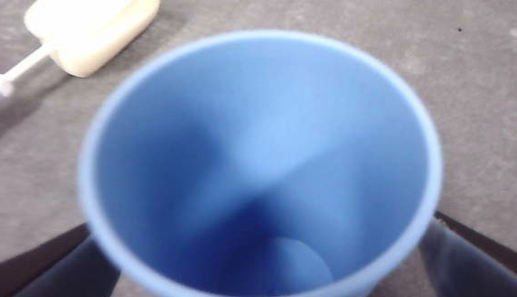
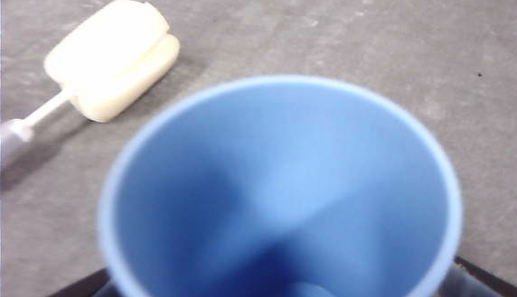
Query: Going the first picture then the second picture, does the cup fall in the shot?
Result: yes
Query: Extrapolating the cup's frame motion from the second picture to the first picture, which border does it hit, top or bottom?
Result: top
